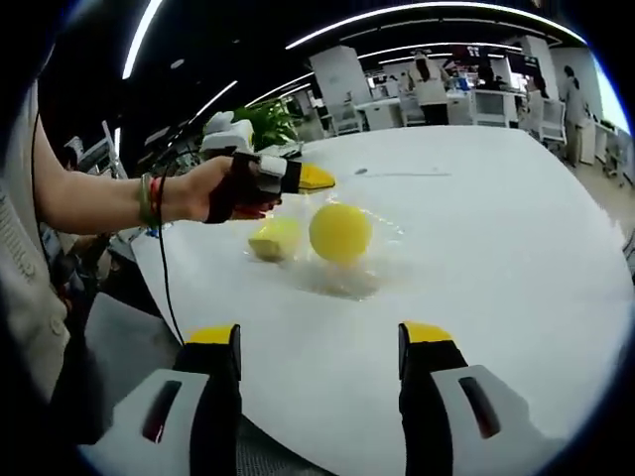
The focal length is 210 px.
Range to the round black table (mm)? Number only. Not in view.
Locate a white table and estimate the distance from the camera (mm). 495,228, 249 mm
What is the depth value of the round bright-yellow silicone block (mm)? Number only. 263
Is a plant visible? Yes.
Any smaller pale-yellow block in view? Yes.
